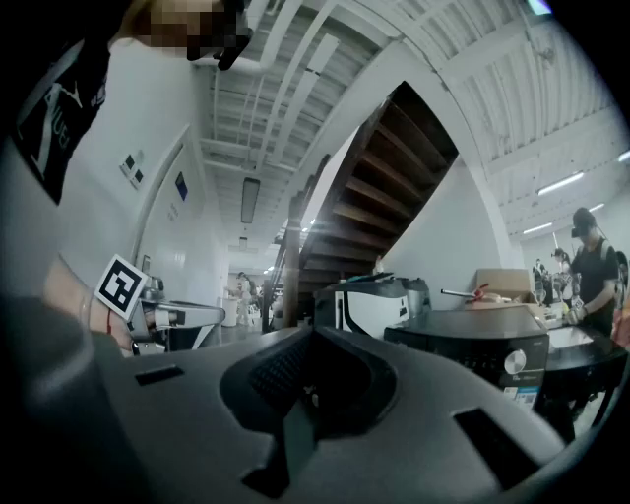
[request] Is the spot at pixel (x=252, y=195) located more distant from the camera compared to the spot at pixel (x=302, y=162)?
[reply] Yes.
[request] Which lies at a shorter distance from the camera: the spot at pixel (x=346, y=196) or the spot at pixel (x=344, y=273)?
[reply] The spot at pixel (x=346, y=196).
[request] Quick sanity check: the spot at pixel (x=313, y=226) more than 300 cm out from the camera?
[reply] No.
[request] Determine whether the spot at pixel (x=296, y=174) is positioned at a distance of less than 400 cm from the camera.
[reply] Yes.
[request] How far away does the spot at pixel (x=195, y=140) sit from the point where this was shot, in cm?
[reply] 95 cm.
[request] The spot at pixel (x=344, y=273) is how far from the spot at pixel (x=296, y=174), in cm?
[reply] 152 cm.
